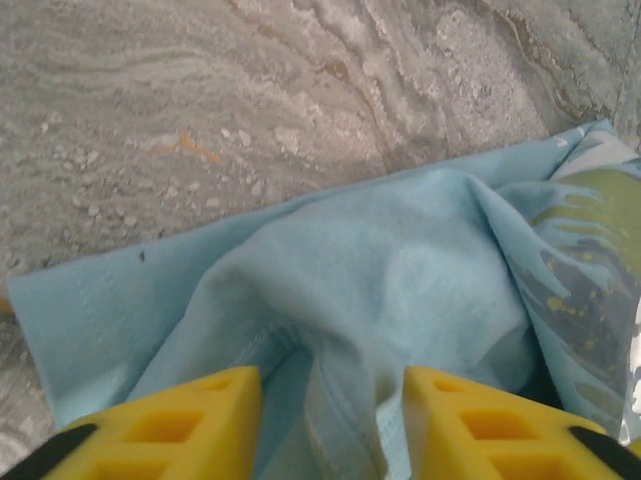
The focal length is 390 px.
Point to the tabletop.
(201,100)

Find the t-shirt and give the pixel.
(401,290)

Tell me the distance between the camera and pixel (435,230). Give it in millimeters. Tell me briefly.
The depth at pixel (435,230) is 136 mm.

